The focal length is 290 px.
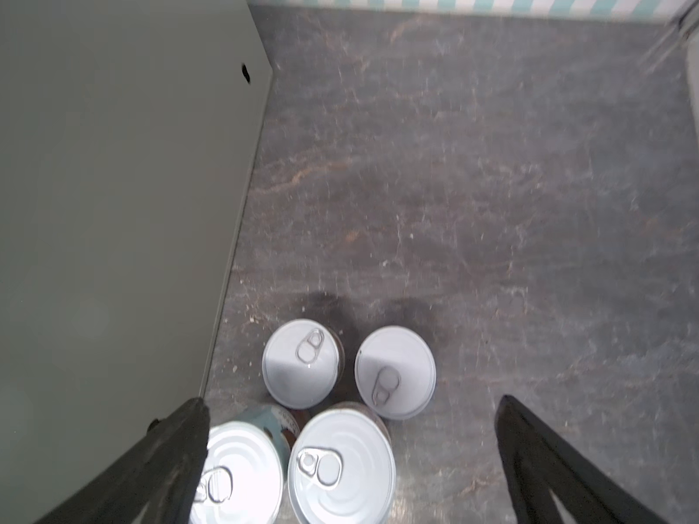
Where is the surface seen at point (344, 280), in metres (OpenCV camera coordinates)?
(-0.006, 0.021, 0.363)

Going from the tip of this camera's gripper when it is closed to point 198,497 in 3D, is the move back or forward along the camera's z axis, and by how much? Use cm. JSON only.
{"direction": "forward", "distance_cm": 11.7}

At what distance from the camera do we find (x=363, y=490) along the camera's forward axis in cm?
20.5

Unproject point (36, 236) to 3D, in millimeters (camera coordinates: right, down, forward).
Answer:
(-175, -13, 165)

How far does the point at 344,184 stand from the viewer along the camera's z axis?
39.5 centimetres

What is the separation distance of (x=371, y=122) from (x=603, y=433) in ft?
1.420

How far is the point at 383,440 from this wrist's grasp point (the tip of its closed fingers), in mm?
139

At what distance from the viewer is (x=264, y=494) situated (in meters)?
0.210

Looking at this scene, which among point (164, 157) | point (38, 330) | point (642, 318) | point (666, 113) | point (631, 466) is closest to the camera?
point (38, 330)

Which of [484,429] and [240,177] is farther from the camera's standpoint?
[240,177]

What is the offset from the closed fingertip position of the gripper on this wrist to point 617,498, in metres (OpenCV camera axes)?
(0.055, -0.001, -0.035)

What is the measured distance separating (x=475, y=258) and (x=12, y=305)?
38.7cm

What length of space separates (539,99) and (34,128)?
0.521 m

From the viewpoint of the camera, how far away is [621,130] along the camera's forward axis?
379 millimetres

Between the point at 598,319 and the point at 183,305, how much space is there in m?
0.445

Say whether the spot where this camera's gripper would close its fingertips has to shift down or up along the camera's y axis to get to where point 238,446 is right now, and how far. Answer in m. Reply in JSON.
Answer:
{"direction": "down", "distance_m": 0.075}

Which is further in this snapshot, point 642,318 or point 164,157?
point 642,318

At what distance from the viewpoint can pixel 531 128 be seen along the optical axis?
391 millimetres

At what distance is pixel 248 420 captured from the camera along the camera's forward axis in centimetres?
22.5

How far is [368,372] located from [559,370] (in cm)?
21.3

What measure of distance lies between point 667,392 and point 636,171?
9.58 inches

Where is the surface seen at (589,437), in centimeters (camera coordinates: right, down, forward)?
(24.4, 16.6, 30.2)

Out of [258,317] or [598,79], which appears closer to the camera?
[258,317]

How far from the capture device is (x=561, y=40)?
42.1cm

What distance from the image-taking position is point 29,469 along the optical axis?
0.176 metres

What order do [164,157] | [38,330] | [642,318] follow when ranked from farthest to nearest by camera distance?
[642,318], [164,157], [38,330]

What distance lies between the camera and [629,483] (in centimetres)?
29.0
